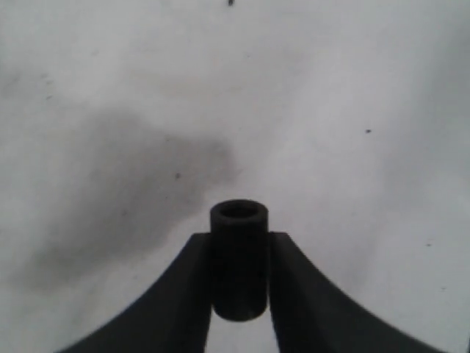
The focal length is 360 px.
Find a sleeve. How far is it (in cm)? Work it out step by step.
Position in the image: (239, 283)
Edges: (239, 199), (239, 321)
Size in the image = 321 − 199 = 122 px
True size ≈ 3.8 cm
Distance = focal length × true size / size in the image = 360 × 3.8 / 122 = 11.2 cm
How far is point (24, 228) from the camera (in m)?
0.151
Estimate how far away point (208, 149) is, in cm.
17.8
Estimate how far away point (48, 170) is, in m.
0.154
